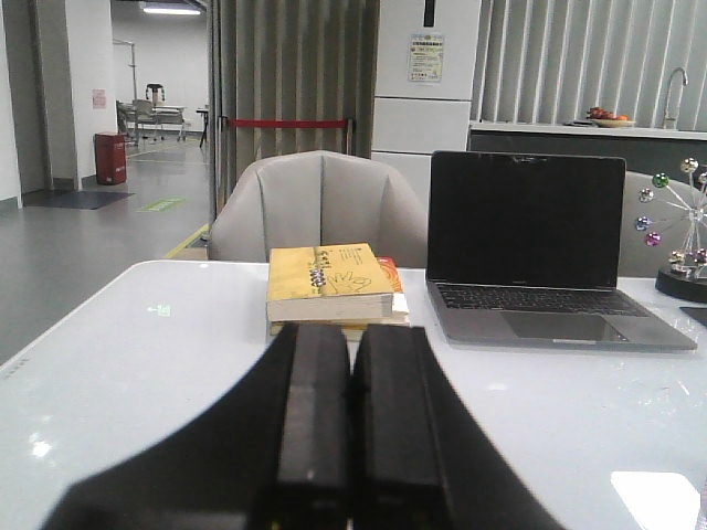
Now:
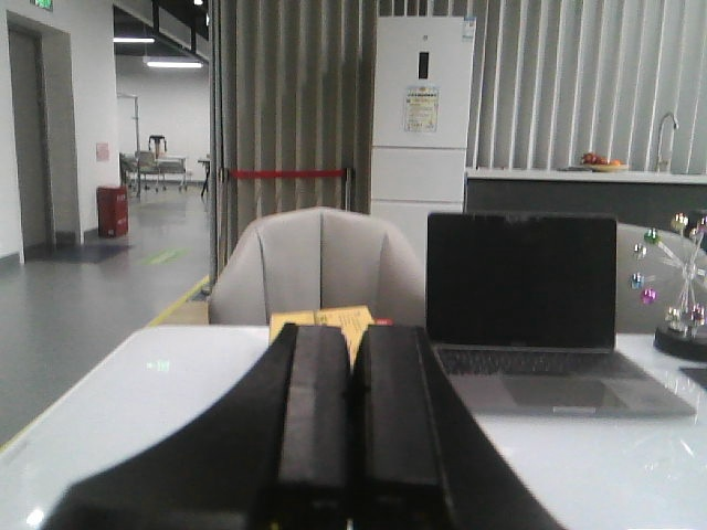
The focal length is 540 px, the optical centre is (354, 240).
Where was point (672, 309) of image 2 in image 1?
[676, 252]
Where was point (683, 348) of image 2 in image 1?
[685, 289]
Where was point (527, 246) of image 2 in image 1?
[533, 184]
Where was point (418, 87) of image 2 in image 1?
[423, 36]
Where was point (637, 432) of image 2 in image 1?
[637, 363]
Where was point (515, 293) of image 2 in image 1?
[518, 231]
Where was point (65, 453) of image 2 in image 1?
[65, 369]
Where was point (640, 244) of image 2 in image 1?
[647, 189]
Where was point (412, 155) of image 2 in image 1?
[415, 106]
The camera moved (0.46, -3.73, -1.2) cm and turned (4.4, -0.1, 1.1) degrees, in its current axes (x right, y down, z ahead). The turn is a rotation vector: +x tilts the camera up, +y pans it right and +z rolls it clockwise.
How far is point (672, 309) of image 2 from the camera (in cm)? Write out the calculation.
Same point in image 1: (676, 252)
Lens distortion: small
Without the rotation = (676, 252) rotated by (-4.4, 0.1, -1.1) degrees = (679, 287)
Parallax in y = 287 - 309 = -22 px
Pixels from centre = 287 - 240 = 47 px
Depth = (focal length * move down - pixels from centre * move ahead) / parallax = (540 * (-3.73) - 47 * (-1.2)) / (-22) = (-2014.2 - (-56.4)) / (-22) = -1957.8 / (-22) = 89.0 cm
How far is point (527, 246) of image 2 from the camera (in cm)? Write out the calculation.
Same point in image 1: (533, 184)
Lens distortion: small
Without the rotation = (533, 184) rotated by (-4.4, 0.1, -1.1) degrees = (532, 222)
Parallax in y = 222 - 246 = -24 px
Pixels from centre = 222 - 240 = -18 px
Depth = (focal length * move down - pixels from centre * move ahead) / parallax = (540 * (-3.73) - (-18) * (-1.2)) / (-24) = (-2014.2 - 21.6) / (-24) = -2035.8 / (-24) = 84.8 cm
